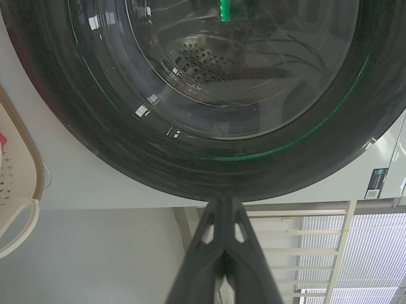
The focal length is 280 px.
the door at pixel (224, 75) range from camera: 39.4 centimetres
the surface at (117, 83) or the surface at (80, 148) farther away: The surface at (80, 148)
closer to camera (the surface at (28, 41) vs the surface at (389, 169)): The surface at (28, 41)
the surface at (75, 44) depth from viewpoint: 33.8 centimetres
